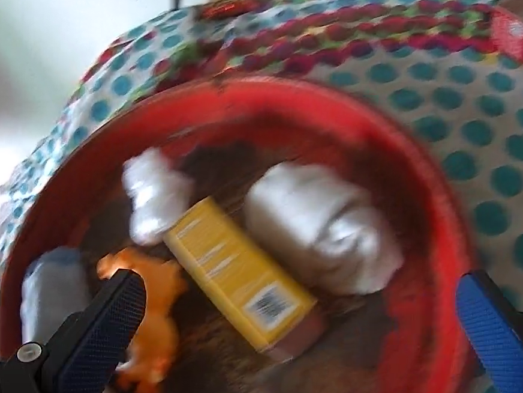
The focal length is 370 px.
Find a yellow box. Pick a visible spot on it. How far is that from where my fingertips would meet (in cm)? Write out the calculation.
Where the fingertips would meet: at (299, 263), depth ≈ 13.1 cm
Yellow box: at (236, 270), depth ≈ 17.0 cm
Ahead = object depth - fingertip depth = 17.0 - 13.1 = 3.9 cm
Right of the fingertips ≈ -3.0 cm
Down from the fingertips ≈ 1.4 cm
Distance = √(ahead² + right² + down²) = √(3.9² + (-3.0)² + 1.4²) = 5.1 cm
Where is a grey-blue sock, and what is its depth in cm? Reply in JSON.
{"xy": [53, 294], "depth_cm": 19.7}
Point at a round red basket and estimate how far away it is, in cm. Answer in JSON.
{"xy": [399, 380], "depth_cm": 16.6}
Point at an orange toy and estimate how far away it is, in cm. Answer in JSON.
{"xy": [158, 330], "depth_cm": 17.5}
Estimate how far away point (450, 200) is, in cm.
18.2
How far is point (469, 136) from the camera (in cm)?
25.0
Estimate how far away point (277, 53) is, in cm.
34.8
